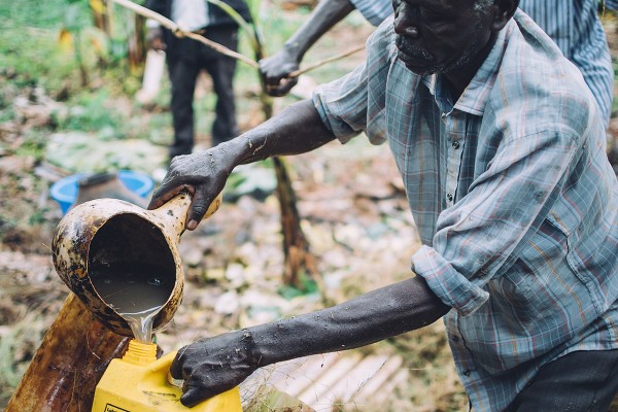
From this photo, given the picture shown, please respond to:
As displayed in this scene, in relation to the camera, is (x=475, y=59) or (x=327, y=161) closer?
(x=475, y=59)

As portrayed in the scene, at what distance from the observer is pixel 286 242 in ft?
14.5

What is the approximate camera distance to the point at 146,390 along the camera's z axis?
1.64m

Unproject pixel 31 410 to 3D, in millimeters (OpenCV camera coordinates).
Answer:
(-712, 525, 1869)

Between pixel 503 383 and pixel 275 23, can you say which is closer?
pixel 503 383

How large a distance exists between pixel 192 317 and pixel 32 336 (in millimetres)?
892

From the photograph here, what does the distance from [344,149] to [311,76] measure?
51.4 inches

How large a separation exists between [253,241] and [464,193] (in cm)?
324

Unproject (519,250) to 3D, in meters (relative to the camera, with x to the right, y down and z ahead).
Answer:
(0.49, 0.10, 1.69)

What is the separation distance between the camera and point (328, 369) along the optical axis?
137 inches

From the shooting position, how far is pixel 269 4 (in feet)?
29.0

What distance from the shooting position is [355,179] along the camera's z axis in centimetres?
572

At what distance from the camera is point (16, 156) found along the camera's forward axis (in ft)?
19.4

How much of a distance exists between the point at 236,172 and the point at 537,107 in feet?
14.0

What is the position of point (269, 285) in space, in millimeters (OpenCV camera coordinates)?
(-248, 499, 4555)

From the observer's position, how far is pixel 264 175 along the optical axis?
5.62 m

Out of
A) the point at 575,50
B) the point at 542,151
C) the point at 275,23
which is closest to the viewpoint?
the point at 542,151

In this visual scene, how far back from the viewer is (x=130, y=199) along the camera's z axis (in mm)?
3949

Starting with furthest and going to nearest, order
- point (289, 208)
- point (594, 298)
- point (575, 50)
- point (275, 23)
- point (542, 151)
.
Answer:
point (275, 23), point (289, 208), point (575, 50), point (594, 298), point (542, 151)

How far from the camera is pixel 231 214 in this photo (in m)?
5.27

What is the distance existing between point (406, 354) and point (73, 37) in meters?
5.16

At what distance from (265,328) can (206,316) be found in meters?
2.65
